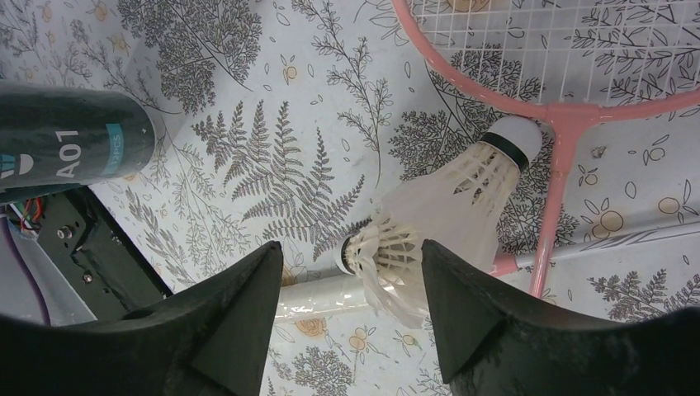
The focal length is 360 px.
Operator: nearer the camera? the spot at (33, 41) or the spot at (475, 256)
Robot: spot at (475, 256)
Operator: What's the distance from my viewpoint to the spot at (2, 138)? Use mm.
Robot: 175
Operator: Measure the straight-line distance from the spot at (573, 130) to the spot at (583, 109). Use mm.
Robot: 10
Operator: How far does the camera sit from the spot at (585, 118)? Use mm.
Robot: 160
